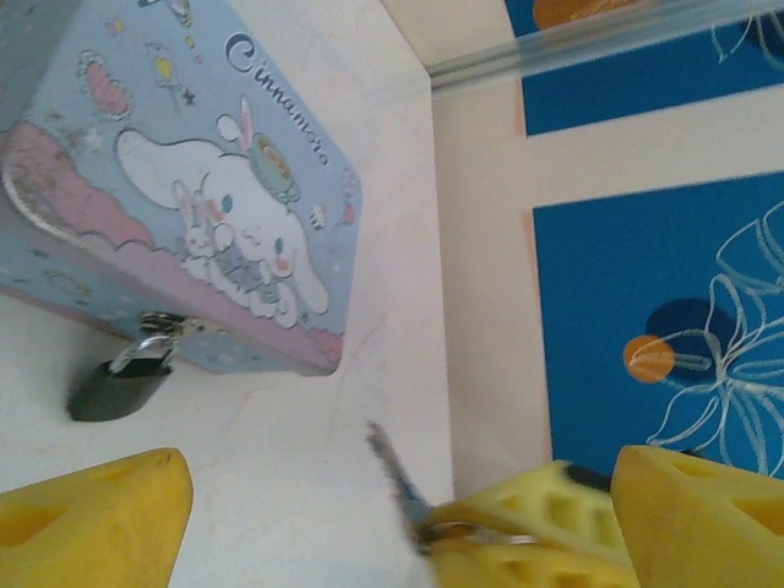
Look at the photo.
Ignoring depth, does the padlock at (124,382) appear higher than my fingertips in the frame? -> Yes.
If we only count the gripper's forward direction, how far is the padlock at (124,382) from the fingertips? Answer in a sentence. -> The forward distance from the fingertips along the tool axis to the padlock at (124,382) is 88 mm.
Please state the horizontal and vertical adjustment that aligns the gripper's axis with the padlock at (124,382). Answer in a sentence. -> The gripper should go 110 mm to the left and 44 mm down.
